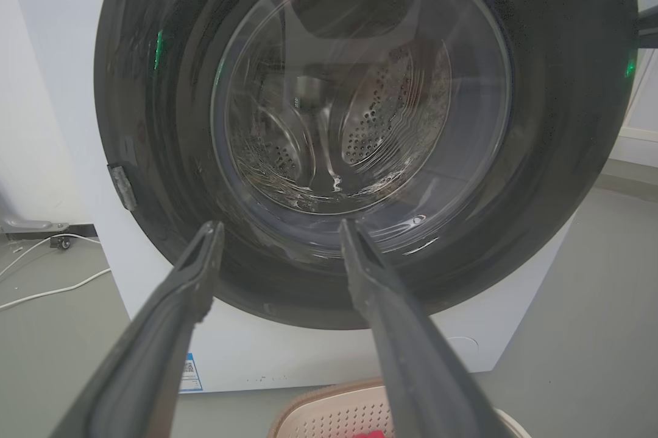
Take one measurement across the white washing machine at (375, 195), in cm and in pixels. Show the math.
Physical size ≈ 54.2 cm
Endpoints: (83, 195), (583, 195)
Size in the image = 583 - 83 = 500 px
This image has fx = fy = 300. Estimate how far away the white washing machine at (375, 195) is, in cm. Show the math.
Depth = focal length × physical size / size in the image = 300 × 54.2 / 500 = 32.5 cm
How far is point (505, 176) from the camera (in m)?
0.318
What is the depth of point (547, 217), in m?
0.321
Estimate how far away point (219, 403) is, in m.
0.539
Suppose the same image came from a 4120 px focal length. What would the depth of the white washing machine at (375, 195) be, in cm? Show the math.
Depth = focal length × physical size / size in the image = 4120 × 54.2 / 500 = 446.6 cm
